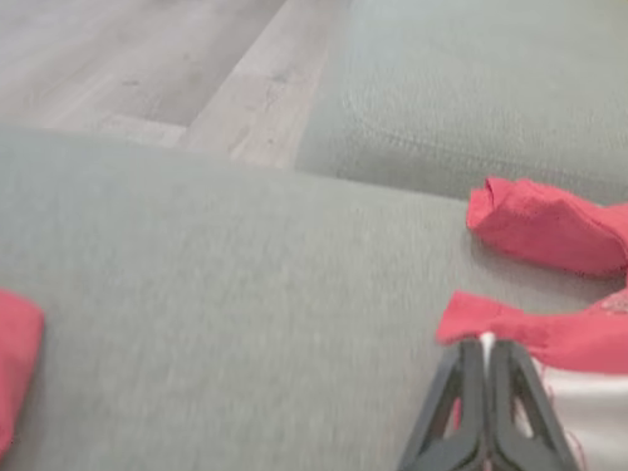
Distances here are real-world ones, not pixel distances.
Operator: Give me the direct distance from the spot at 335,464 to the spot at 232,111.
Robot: 1.189 meters.
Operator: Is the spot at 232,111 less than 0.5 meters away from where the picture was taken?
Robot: No.
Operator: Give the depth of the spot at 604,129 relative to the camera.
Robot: 0.532 meters.
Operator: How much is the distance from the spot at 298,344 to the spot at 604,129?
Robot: 0.429 meters.
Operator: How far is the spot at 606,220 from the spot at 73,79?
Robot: 1.259 meters.
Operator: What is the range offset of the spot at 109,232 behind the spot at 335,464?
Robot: 0.104 meters.
